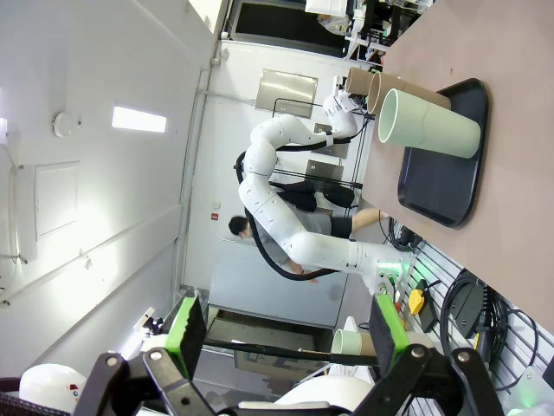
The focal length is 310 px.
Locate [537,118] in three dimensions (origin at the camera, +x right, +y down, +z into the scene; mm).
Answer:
(329, -127, 288)

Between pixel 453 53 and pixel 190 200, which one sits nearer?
pixel 453 53

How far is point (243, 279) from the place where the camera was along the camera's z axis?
4.420 meters

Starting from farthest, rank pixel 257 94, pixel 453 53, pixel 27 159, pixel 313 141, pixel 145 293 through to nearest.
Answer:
pixel 257 94 → pixel 145 293 → pixel 27 159 → pixel 313 141 → pixel 453 53

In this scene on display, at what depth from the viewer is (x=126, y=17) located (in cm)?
194.7

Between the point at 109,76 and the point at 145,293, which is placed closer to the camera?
the point at 109,76

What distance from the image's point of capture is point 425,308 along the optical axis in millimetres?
761

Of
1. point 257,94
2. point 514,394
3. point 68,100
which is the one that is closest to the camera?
point 514,394

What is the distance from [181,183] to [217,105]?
4.261 ft

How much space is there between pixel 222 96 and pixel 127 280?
9.653 feet

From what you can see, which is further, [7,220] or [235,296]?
[235,296]

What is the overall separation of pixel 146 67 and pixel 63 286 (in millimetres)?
2051

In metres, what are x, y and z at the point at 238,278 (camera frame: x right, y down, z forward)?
(-0.587, 0.868, 4.424)

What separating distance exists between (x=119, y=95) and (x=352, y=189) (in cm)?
315.0

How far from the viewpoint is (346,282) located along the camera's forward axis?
4.469 meters

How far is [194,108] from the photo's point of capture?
162.12 inches

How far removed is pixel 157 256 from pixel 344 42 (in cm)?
416.0

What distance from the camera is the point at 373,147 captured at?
3.565ft

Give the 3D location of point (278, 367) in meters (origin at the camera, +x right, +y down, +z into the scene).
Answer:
(-0.012, 1.771, 3.429)

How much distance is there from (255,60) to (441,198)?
445.3 centimetres

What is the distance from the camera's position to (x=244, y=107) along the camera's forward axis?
4.415 m

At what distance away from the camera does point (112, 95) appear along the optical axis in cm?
212.2

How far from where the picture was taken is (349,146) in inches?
171.82
